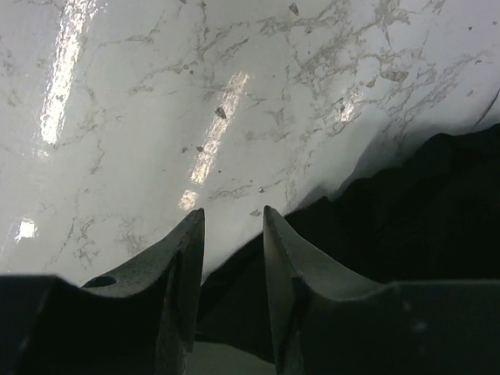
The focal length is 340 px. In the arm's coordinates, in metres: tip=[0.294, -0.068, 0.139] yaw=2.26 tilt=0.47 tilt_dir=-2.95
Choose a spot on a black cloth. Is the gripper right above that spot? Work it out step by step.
Black cloth: pixel (426, 218)
Where the gripper would land: (194, 123)
Gap right in the picture: about 0.196 m
Gap up in the picture: about -0.090 m
Picture right, in the arm's axes = (cos(yaw), sin(yaw)) = (cos(2.26), sin(2.26)) = (-0.636, 0.772)
Picture up, in the arm's axes = (-sin(yaw), cos(yaw)) = (-0.772, -0.636)
Move = gap right * picture right + gap up * picture up = 0.196 * (-0.636, 0.772) + (-0.090) * (-0.772, -0.636) = (-0.055, 0.209) m
Goal = tip + move = (0.294, -0.068) + (-0.055, 0.209) = (0.239, 0.141) m
Length of the move = sqrt((-0.055)^2 + 0.209^2) = 0.216 m
Lined up (within 0.02 m)? 0.216 >= 0.02, so no
